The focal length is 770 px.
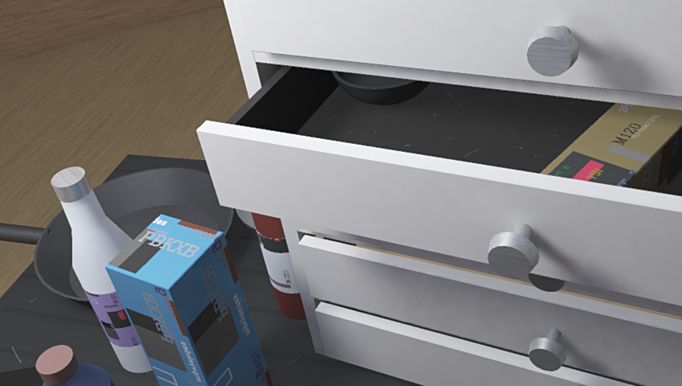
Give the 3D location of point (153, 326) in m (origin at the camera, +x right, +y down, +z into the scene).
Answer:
(-0.155, 0.111, 0.636)

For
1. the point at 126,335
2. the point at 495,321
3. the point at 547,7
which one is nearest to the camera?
the point at 547,7

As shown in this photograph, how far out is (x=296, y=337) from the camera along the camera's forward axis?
2.615ft

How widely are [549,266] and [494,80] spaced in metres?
0.124

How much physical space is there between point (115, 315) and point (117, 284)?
5.16 inches

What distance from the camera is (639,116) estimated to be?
48.0cm

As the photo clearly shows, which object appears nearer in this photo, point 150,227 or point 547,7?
point 547,7

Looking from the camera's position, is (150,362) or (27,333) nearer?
(150,362)

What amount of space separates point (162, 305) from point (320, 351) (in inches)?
8.62

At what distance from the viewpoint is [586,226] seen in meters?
0.410

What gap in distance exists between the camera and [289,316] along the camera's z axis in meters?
0.818

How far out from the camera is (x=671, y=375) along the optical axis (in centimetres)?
55.4

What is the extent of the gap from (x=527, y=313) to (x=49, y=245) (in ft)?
1.981

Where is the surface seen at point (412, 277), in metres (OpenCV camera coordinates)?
(0.057, 0.068, 0.620)

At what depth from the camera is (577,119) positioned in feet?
1.847

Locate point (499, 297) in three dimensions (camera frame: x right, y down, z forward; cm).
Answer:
(12.1, 8.0, 58.7)

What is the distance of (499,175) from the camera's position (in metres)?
0.421

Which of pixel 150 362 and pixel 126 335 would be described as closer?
pixel 150 362

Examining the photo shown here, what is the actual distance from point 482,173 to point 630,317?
198 mm

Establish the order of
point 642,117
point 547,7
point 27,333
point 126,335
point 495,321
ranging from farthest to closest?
1. point 27,333
2. point 126,335
3. point 495,321
4. point 642,117
5. point 547,7

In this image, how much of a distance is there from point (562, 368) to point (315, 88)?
0.985ft

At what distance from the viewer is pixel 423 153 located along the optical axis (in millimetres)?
559

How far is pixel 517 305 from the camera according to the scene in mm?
583
